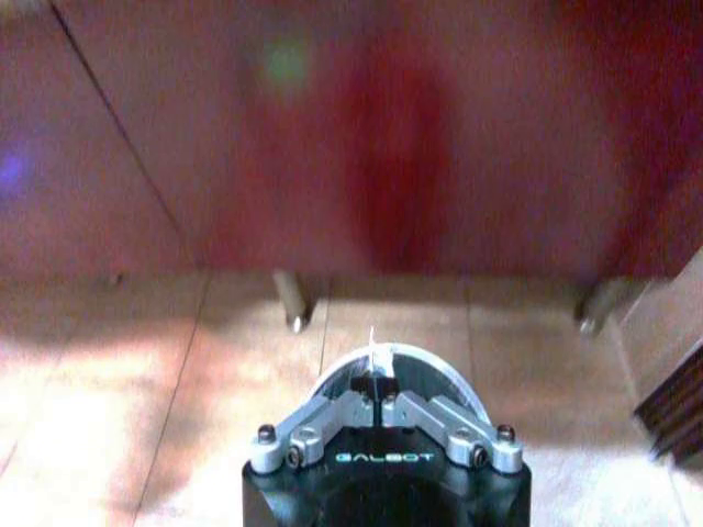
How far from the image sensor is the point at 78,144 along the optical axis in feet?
1.597

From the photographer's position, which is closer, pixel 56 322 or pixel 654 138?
pixel 654 138

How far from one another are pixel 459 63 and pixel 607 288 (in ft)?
1.600

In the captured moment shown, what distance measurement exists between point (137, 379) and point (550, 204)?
84.1 centimetres

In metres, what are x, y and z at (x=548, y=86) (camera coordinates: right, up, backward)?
(0.207, 0.148, -0.383)

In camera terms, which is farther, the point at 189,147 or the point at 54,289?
the point at 54,289

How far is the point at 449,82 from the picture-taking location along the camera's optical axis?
0.389 metres

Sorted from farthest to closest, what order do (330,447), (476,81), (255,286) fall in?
(255,286), (476,81), (330,447)

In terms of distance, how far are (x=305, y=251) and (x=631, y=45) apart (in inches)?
17.66

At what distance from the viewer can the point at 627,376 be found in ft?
2.225

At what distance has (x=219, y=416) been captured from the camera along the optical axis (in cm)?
72.6

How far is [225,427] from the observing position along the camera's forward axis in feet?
2.344

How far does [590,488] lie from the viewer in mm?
598

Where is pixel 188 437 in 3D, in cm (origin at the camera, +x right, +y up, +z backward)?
(-33.3, -25.1, -71.2)

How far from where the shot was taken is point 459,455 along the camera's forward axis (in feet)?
0.393

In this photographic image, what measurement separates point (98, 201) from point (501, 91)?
589 mm

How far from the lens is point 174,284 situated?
90.5 centimetres
